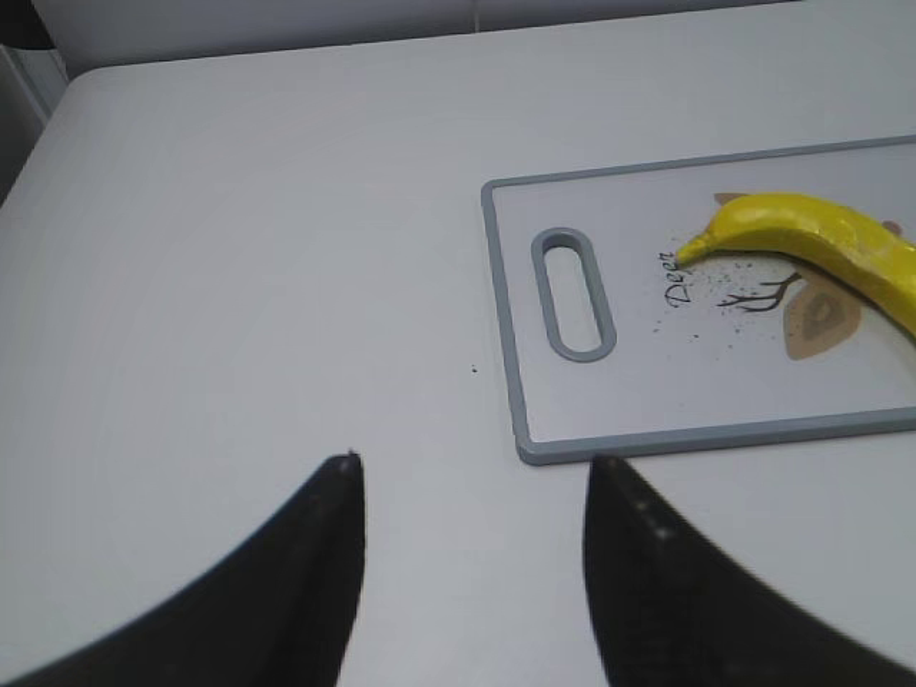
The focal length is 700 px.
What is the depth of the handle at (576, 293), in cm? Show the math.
True size ≈ 4.0 cm
Opposite edges: (541, 303), (603, 286)
Size in the image = √((603 − 541)² + (303 − 286)²) = 64 px
Distance from the camera = focal length × true size / size in the image = 700 × 4.0 / 64 = 43.8 cm
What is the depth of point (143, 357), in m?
0.434
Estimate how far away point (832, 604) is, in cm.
31.9
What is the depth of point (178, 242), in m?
0.496
